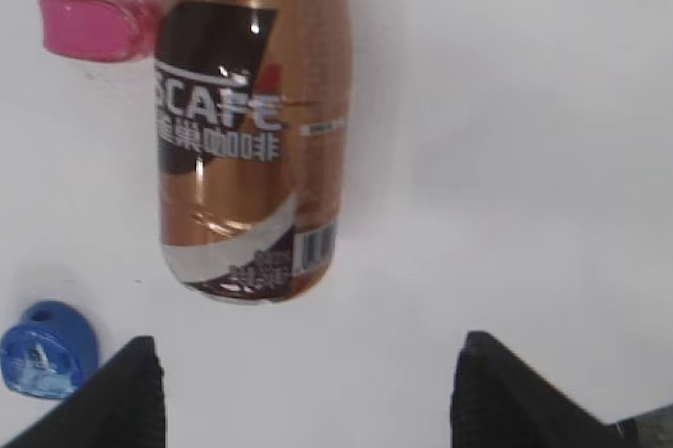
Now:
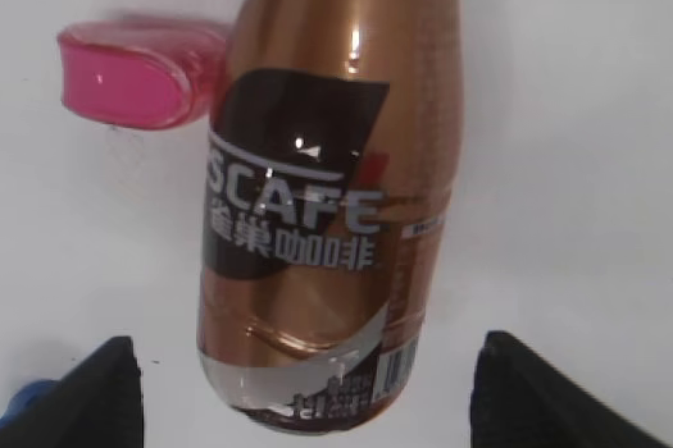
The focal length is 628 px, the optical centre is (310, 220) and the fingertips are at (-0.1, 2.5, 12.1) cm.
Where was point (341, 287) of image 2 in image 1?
[257, 175]
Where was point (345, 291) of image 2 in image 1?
[260, 178]
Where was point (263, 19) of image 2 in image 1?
out of view
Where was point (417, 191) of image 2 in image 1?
[309, 96]
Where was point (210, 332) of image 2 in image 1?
[166, 223]
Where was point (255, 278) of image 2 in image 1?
[192, 171]
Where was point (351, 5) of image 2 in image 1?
out of view
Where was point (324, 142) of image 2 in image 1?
[232, 56]
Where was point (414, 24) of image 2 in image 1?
out of view
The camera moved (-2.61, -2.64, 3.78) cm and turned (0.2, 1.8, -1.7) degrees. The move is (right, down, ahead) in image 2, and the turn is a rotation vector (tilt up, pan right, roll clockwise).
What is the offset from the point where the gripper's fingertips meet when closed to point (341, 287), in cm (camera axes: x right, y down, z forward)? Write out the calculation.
In image 1: (257, 175)
Lens distortion: small
Without the rotation = (257, 175) rotated by (-0.2, -1.8, 1.7) degrees = (238, 175)
Disparity in y = 175 - 287 = -112 px
Pixels from centre = 175 - 220 = -45 px
Depth = (focal length * move down - pixels from centre * move ahead) / disparity = (628 * (-2.64) - (-45) * 3.78) / (-112) = (-1657.92 - (-170.1)) / (-112) = -1487.82 / (-112) = 13.3 cm
Right of the camera = (x - centre x) * depth / focal length = (341 - 310) * 13.3 / 628 = 0.7 cm
Down from the camera = (y - centre y) * depth / focal length = (287 - 220) * 13.3 / 628 = 1.4 cm
From the fingertips = (right, down, depth) - fingertips = (0.7, 1.4, 13.3) - (-0.1, 2.5, 12.1) = (0.8, -1.1, 1.2) cm
Between the fingers? no
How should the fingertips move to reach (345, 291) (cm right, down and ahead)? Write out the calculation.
In image 1: (260, 178)
Lens distortion: small
Without the rotation = (260, 178) rotated by (-0.2, -1.8, 1.7) degrees = (241, 178)
Disparity in y = 178 - 291 = -113 px
Pixels from centre = 178 - 220 = -42 px
Depth = (focal length * move down - pixels from centre * move ahead) / disparity = (628 * (-2.64) - (-42) * 3.78) / (-113) = (-1657.92 - (-158.76)) / (-113) = -1499.16 / (-113) = 13.3 cm
Right of the camera = (x - centre x) * depth / focal length = (345 - 310) * 13.3 / 628 = 0.7 cm
Down from the camera = (y - centre y) * depth / focal length = (291 - 220) * 13.3 / 628 = 1.5 cm
From the fingertips = (right, down, depth) - fingertips = (0.7, 1.5, 13.3) - (-0.1, 2.5, 12.1) = (0.8, -1.0, 1.2) cm
Between the fingers? maybe
